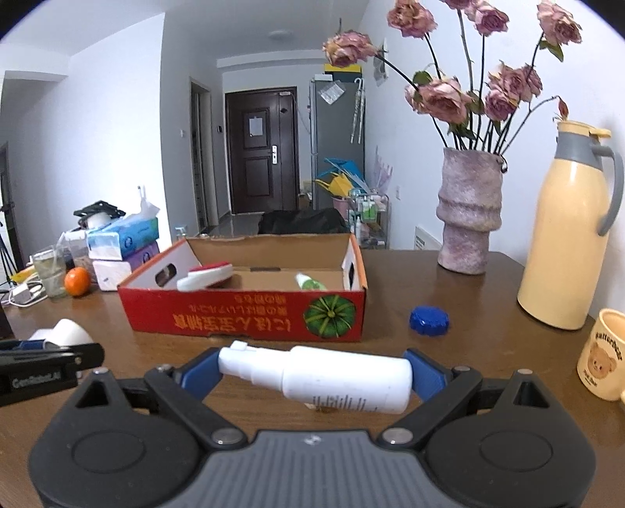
Could you estimate how far the white spray bottle is from the camera? Answer in metres. Roughly is fine.

0.11

Can you tell me whether the blue cap or the vase is closer to the camera?

blue cap

How far is the red box from where the picture was taken? Answer in metres. Roughly is fine.

0.34

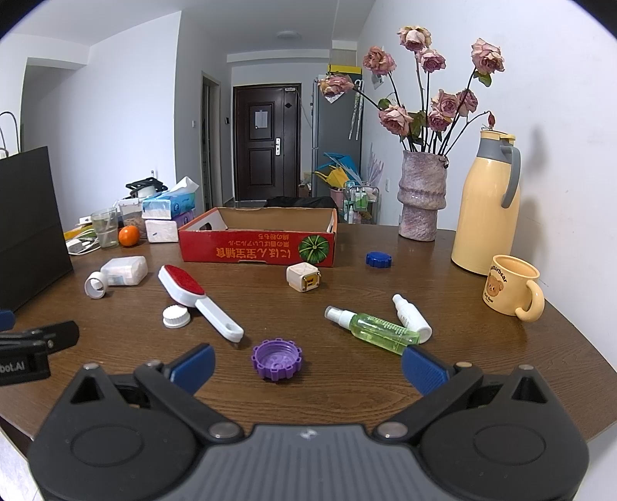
Could you estimate how far the open red cardboard box is from the camera? Answer in metres. Roughly is fine.

0.56

Can you tell me whether the small cream cube or the white cap located at (176, 317) is closer to the camera?

white cap

How far is the white lint brush from where the picture was taken? Answer in metres. Roughly is fine.

0.40

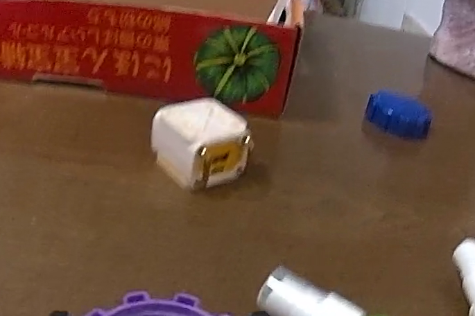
Could you estimate how far the blue cap is from the camera? Answer in metres. Roughly is fine.

0.36

Can you tell me whether the white charger plug or the open red cardboard box is closer to the camera?

white charger plug

